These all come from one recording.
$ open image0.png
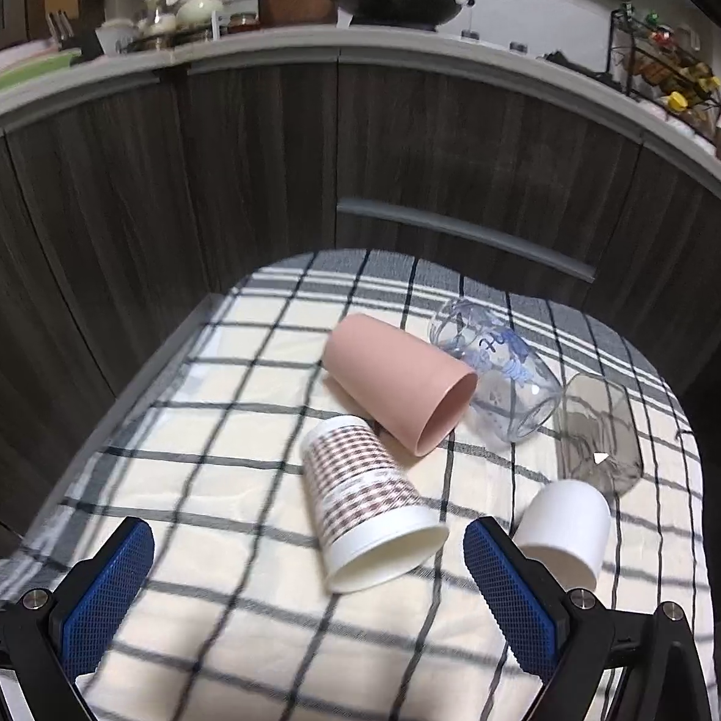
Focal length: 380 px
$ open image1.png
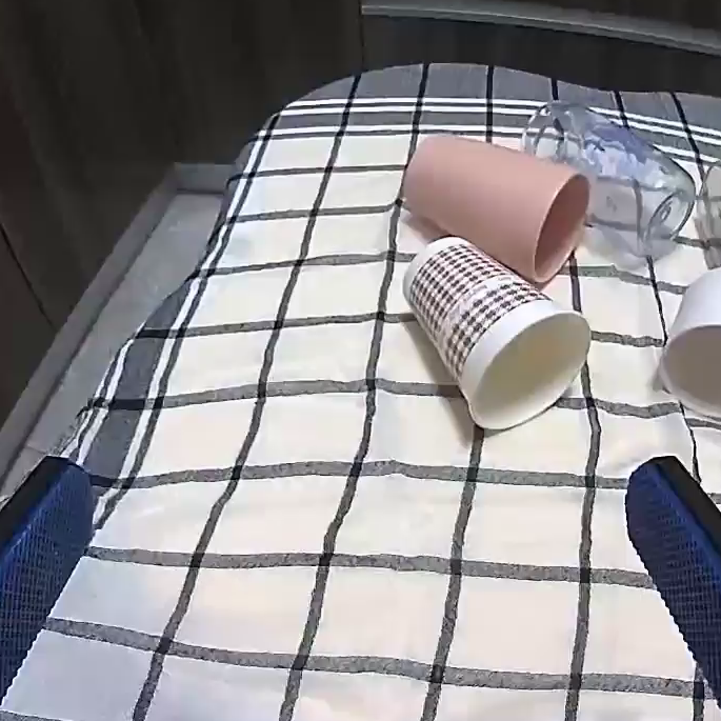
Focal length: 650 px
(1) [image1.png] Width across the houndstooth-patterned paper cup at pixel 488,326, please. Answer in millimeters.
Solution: 59 millimetres
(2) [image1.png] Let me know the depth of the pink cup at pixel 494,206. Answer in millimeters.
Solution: 373 millimetres
